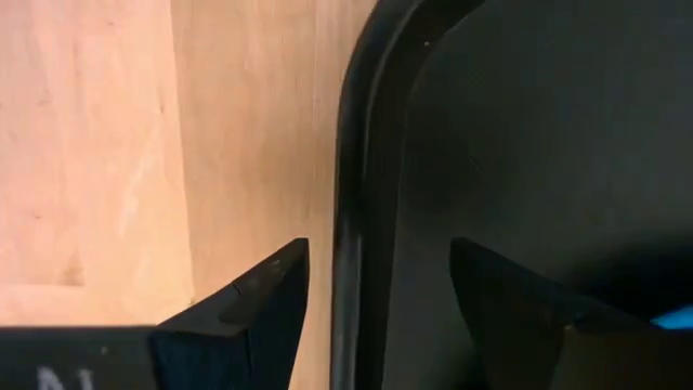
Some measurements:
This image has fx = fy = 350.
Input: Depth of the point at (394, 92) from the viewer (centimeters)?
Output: 12 cm.
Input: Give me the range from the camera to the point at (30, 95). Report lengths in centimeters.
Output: 12 cm.
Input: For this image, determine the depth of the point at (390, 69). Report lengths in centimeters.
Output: 11 cm.
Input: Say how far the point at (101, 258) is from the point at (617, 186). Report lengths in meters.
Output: 0.20 m.
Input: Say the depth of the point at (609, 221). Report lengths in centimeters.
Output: 13 cm.
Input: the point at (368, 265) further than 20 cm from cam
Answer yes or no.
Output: No.
